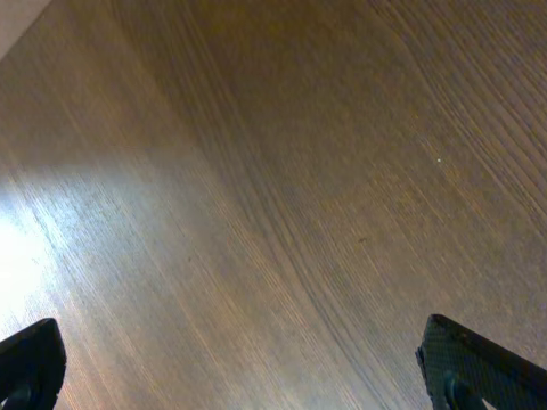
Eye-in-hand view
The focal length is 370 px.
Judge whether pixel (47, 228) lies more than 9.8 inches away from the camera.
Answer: Yes
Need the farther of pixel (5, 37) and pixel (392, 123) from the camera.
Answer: Pixel (5, 37) is more distant.
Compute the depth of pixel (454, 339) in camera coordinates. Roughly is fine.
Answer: 3 inches or so.
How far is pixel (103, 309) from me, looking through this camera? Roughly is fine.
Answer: I'd say 14 inches.
